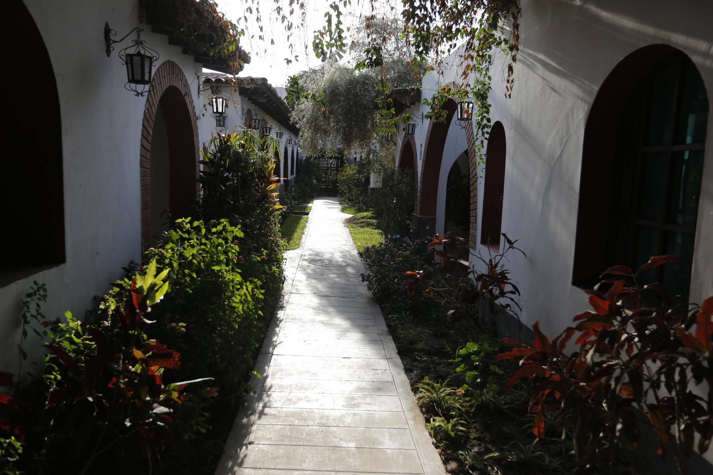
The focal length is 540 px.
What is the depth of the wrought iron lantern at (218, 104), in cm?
706.2
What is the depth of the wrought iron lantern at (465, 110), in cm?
687.5
